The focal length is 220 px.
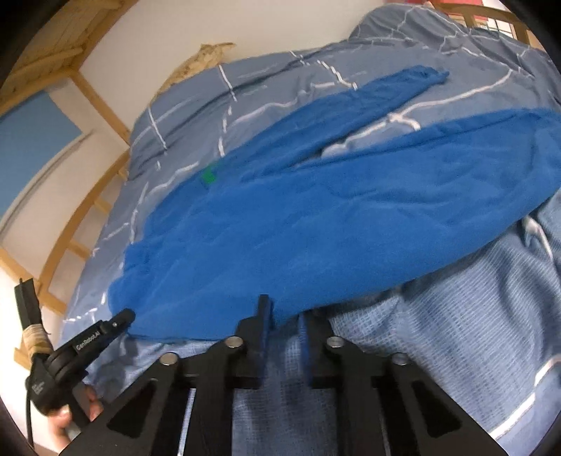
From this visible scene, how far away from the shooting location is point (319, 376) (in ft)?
0.208

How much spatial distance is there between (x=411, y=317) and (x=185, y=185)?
403 millimetres

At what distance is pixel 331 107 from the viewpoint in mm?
280

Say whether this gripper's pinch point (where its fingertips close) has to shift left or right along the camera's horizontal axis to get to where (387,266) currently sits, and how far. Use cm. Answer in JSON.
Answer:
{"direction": "right", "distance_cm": 5.0}

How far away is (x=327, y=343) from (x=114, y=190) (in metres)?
1.284

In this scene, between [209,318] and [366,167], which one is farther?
[366,167]

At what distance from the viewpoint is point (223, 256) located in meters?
0.179

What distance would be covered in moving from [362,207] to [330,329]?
8.3cm

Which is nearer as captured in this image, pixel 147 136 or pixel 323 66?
pixel 323 66

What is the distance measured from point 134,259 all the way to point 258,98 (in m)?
0.464

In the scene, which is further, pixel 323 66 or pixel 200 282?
pixel 323 66

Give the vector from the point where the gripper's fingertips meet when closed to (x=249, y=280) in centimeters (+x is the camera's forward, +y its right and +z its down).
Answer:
(1.5, -2.4, -1.0)

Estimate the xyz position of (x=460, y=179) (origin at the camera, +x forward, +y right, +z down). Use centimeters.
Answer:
(10.2, 11.7, -4.1)

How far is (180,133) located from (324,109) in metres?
0.648

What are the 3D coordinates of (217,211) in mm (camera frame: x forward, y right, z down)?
(222, -70, -32)

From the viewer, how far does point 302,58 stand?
2.204 feet

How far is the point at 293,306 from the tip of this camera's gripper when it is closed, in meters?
0.020

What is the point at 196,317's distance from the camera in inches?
5.58

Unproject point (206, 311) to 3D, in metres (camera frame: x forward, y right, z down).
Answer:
(0.142, -0.055, 0.050)

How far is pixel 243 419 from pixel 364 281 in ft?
0.317

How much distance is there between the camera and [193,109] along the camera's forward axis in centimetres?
65.5

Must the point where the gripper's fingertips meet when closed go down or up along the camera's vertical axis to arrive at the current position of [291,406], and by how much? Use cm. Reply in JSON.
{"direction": "down", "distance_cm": 4.1}

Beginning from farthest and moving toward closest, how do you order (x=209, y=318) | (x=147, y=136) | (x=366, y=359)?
(x=147, y=136)
(x=209, y=318)
(x=366, y=359)

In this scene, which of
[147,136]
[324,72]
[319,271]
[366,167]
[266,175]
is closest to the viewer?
[319,271]

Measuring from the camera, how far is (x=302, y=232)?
151 mm

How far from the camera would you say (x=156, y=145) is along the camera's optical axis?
2.295 ft

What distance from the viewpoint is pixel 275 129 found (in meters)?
0.326
